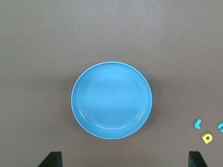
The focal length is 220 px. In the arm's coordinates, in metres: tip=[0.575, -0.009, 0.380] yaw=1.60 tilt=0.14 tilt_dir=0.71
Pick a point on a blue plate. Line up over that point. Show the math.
Blue plate: pixel (112, 100)
Where the gripper would land: (122, 70)
Offset right in the image ≈ -0.028 m
Offset up in the image ≈ -0.079 m
Image right, in the arm's axes = (cos(yaw), sin(yaw)) = (cos(1.60), sin(1.60)) = (-0.029, 1.000)
Image up, in the arm's axes = (-sin(yaw), cos(yaw)) = (-1.000, -0.029)
Move = offset right × image right + offset up × image up = -0.028 × (-0.029, 1.000) + (-0.079) × (-1.000, -0.029) = (0.080, -0.026) m
New position = tip + move = (0.575, -0.009) + (0.080, -0.026) = (0.655, -0.035) m
Length of the move = √(0.080² + (-0.026)²) = 0.084 m
Lined up already (within 0.02 m)? 0.084 ≥ 0.02, so no
